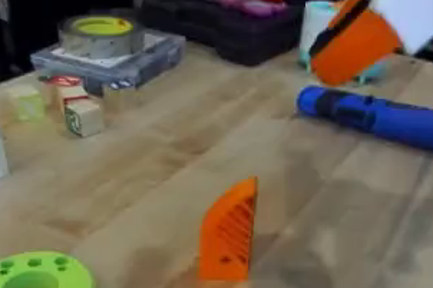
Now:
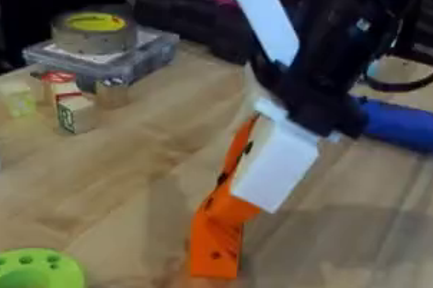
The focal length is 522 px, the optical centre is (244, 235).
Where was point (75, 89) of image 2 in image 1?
[82, 92]
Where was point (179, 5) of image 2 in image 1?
[185, 7]
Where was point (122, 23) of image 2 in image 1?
[129, 26]
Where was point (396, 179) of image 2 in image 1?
[402, 179]
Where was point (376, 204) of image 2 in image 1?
[383, 204]
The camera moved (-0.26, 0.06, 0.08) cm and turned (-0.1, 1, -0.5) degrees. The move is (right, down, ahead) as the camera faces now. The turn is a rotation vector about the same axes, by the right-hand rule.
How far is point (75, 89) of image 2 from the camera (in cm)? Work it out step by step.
Match in image 1: (82, 92)
Lens distortion: small
With the camera's turn undone = (82, 92) rotated by (0.1, -1, 0.5) degrees = (73, 89)
Disparity in x = 73 - 75 = -2 px, too small to triangulate
Depth by eye ~ 60.8 cm
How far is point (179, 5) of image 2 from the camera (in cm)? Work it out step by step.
Match in image 1: (185, 7)
Lens distortion: small
With the camera's turn undone = (185, 7) rotated by (0.1, -1, 0.5) degrees = (178, 5)
Disparity in x = 178 - 179 = -1 px, too small to triangulate
Depth by eye ~ 83.1 cm
